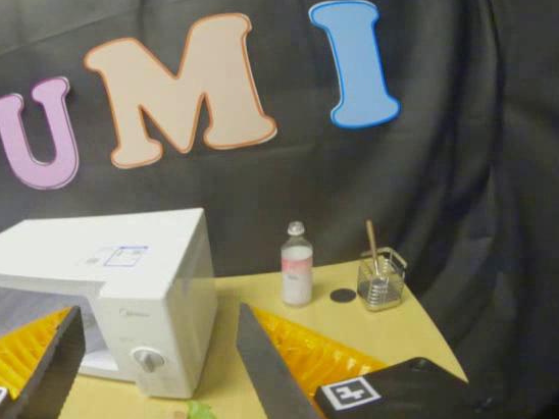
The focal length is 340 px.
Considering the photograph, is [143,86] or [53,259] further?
[143,86]

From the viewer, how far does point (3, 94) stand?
547 millimetres

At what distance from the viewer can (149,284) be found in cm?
30.9

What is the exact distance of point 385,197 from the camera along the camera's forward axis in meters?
0.718

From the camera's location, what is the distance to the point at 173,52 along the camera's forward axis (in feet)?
1.838

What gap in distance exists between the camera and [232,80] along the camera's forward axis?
0.592m

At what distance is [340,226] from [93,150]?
583 mm

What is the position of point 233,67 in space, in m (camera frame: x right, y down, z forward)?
(-0.075, -0.312, 0.584)

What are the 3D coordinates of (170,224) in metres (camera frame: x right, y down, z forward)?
(-0.168, 0.029, 0.492)

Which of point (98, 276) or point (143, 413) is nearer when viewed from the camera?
point (98, 276)

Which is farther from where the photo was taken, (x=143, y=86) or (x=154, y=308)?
(x=143, y=86)

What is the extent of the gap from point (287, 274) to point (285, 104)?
0.369m

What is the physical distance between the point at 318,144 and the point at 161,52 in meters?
0.384

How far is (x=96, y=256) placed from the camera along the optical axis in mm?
372

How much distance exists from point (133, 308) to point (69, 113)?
1.812ft

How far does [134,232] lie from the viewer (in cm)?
46.0

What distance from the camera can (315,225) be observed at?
72.7 centimetres

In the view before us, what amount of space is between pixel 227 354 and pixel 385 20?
782 millimetres

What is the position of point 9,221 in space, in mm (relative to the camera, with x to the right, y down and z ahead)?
(-714, 59, 666)

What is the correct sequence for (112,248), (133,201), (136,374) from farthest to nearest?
(133,201)
(112,248)
(136,374)

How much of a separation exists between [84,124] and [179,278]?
491mm

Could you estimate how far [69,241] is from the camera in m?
0.425

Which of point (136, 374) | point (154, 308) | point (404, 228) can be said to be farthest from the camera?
point (404, 228)
